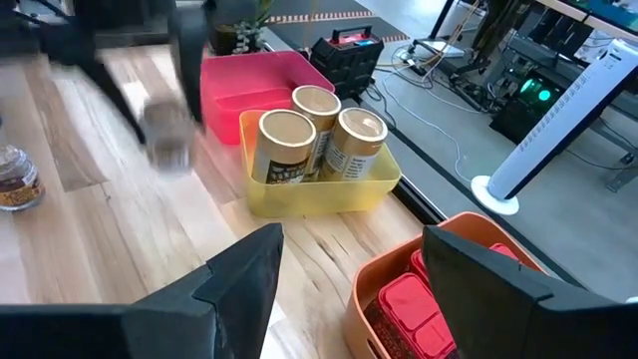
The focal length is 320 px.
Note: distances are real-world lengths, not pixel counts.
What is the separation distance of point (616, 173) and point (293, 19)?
307.6 cm

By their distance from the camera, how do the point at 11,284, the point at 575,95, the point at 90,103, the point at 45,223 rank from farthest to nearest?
the point at 575,95 → the point at 90,103 → the point at 45,223 → the point at 11,284

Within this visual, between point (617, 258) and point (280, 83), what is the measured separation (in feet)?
7.504

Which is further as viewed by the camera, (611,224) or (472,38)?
(472,38)

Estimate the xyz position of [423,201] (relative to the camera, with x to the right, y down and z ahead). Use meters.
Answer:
(0.137, 0.029, 0.447)

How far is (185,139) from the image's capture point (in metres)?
0.274

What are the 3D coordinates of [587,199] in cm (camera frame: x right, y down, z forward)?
(182.2, 13.0, 220.8)

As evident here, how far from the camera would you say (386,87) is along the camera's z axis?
258.0cm

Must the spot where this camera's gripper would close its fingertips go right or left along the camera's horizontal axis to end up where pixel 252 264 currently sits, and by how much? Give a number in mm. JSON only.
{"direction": "left", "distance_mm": 27}

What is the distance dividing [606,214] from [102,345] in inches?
112.56

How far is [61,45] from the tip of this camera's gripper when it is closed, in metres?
0.224

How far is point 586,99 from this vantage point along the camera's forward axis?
141.8cm

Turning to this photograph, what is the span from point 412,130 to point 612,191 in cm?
158.7

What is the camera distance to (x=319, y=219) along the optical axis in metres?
0.406

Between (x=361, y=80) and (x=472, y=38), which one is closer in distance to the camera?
(x=361, y=80)

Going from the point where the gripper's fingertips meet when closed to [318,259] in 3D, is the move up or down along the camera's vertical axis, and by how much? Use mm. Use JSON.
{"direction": "down", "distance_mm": 71}

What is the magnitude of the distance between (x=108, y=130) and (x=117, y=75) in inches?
5.17

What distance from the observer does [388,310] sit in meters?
0.259

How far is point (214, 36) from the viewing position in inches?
22.34

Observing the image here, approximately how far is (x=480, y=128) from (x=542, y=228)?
3.102 ft

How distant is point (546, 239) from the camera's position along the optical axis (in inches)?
71.49

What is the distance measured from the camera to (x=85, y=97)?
0.448 meters

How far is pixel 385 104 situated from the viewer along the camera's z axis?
94.13 inches

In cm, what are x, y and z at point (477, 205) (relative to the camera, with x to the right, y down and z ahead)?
(88.4, 14.3, 185.9)

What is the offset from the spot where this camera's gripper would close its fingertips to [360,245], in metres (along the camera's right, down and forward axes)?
(0.034, 0.060, 0.284)

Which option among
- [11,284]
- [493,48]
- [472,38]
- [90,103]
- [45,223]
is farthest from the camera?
[472,38]

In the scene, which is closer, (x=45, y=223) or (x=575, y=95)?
(x=45, y=223)
